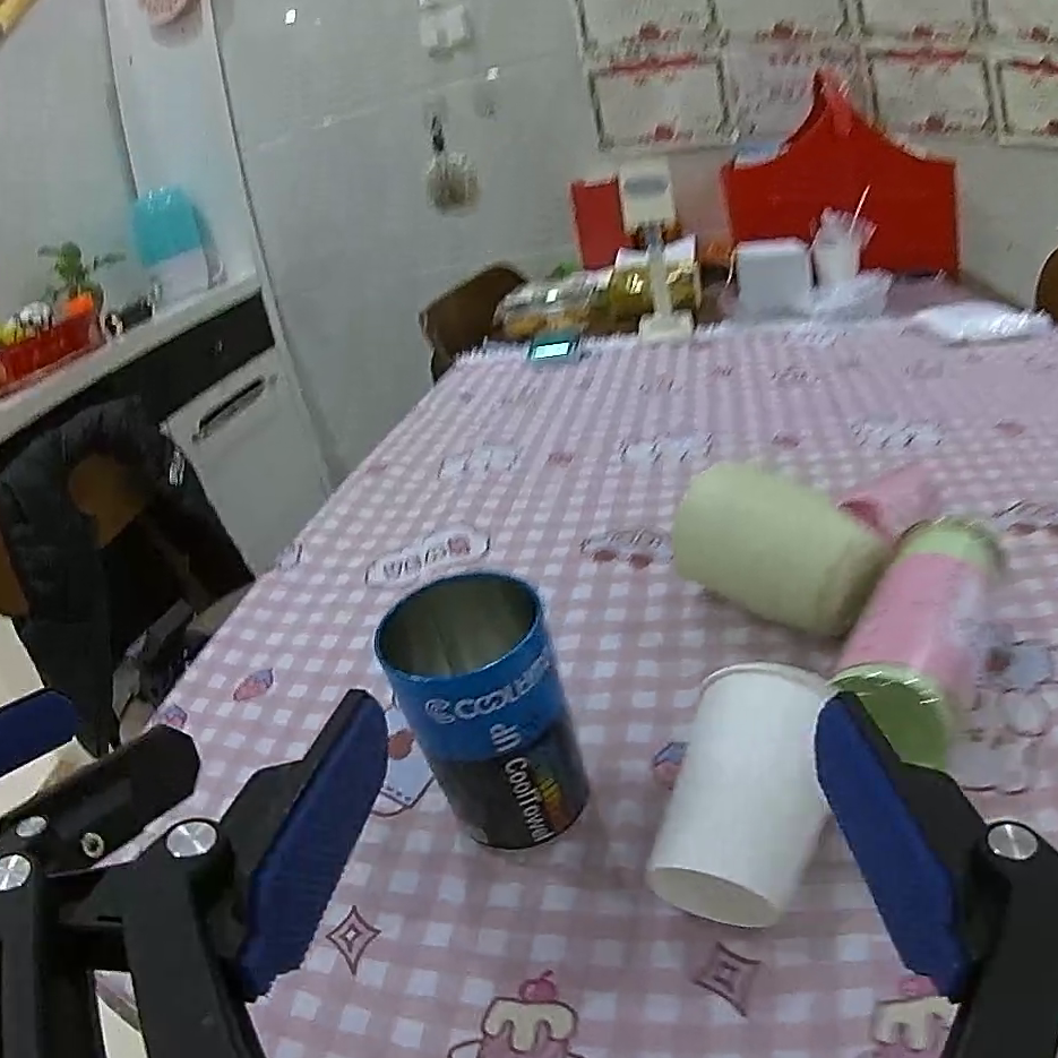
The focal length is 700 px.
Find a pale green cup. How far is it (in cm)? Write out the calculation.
Pixel: (777, 553)
Edge pixels: (745, 610), (808, 485)
Span in pixels = √((808 - 745)² + (610 - 485)²) = 140 px
Actual span ≈ 7.8 cm
Distance from the camera = focal length · actual span / span in pixels = 700 · 7.8 / 140 = 39.0 cm
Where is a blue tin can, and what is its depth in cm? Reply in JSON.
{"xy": [489, 706], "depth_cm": 24.3}
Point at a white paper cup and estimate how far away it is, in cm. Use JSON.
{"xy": [743, 797], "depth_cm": 23.6}
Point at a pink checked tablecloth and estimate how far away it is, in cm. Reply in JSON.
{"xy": [602, 972], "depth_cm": 23.4}
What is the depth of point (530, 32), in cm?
114.0
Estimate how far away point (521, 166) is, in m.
1.295
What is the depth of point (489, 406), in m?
0.790
